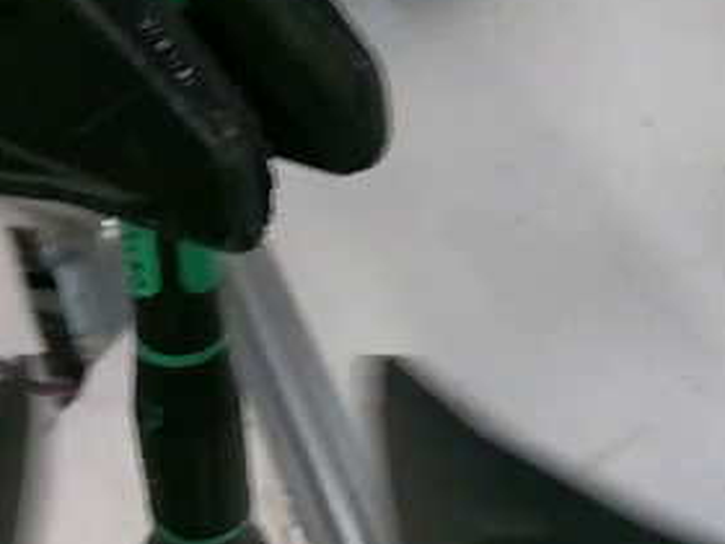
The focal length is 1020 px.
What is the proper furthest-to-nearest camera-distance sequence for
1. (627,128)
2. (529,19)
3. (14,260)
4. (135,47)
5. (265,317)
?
(14,260) → (265,317) → (529,19) → (627,128) → (135,47)

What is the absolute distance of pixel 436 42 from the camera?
0.433m

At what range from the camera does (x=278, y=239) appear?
469mm

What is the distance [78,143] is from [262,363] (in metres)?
0.352

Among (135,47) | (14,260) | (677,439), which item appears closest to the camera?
(135,47)

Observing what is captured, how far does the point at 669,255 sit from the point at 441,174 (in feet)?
0.329

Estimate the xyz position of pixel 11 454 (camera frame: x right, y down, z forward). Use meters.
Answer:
(-0.037, 0.019, 0.104)

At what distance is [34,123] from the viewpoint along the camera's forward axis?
0.373 feet

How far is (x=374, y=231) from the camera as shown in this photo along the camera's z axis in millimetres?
435

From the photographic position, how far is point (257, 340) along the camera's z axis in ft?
1.517

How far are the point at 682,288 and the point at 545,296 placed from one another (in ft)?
0.160

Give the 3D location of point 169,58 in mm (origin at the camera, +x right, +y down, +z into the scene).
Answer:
(-19, -21, 99)

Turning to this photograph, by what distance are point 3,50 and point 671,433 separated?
28.1cm

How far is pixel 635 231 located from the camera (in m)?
0.363

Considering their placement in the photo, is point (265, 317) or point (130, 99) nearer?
point (130, 99)

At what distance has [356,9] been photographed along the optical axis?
1.532ft

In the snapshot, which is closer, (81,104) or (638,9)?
(81,104)

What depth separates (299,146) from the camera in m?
0.111

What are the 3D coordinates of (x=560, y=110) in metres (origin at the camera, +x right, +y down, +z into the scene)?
(0.072, -0.061, 0.390)

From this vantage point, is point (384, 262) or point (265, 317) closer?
point (384, 262)

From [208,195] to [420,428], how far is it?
0.034 m

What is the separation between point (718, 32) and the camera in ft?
1.174

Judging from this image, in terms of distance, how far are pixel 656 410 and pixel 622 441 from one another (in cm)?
1.5
